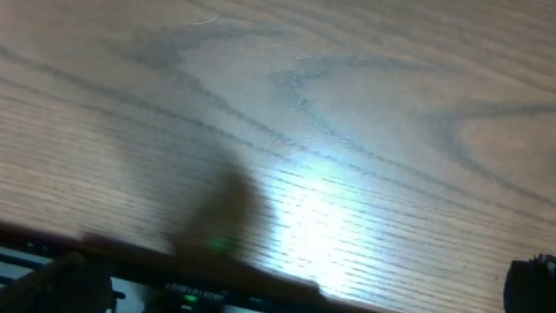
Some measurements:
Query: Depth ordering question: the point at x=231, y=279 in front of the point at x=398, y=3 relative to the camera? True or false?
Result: false
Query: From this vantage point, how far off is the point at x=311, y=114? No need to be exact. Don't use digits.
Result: thirty-one centimetres
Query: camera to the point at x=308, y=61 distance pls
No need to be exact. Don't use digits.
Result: thirty centimetres
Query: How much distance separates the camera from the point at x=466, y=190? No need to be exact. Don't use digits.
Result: thirty-two centimetres
